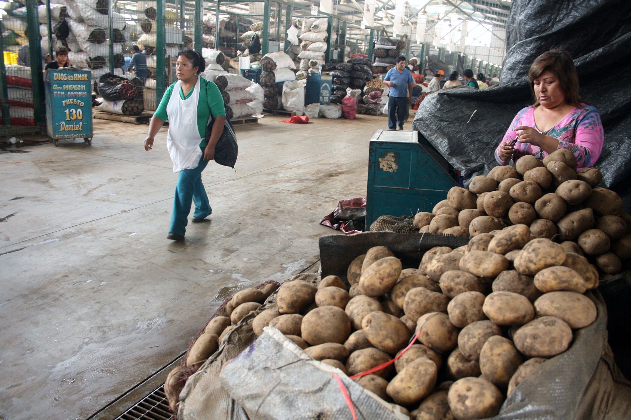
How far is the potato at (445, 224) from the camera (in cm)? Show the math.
Edges: (429, 225), (457, 221)
Actual size ≈ 15.3 cm
Size in the image = √((457 - 429)² + (225 - 221)²) = 28 px
Focal length ≈ 490 px
Depth = focal length · actual size / size in the image = 490 · 15.3 / 28 = 267.8 cm
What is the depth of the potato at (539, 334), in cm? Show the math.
Edges: (513, 336), (572, 336)
Actual size ≈ 18.1 cm
Size in the image = 572 - 513 = 59 px
Depth = focal length · actual size / size in the image = 490 · 18.1 / 59 = 150.3 cm
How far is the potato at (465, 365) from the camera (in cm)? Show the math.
Edges: (446, 364), (479, 364)
Actual size ≈ 10.6 cm
Size in the image = 479 - 446 = 33 px
Depth = focal length · actual size / size in the image = 490 · 10.6 / 33 = 157.4 cm
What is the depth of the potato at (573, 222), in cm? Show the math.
Edges: (559, 234), (593, 212)
Actual size ≈ 18.4 cm
Size in the image = √((593 - 559)² + (234 - 212)²) = 40 px
Depth = focal length · actual size / size in the image = 490 · 18.4 / 40 = 225.4 cm
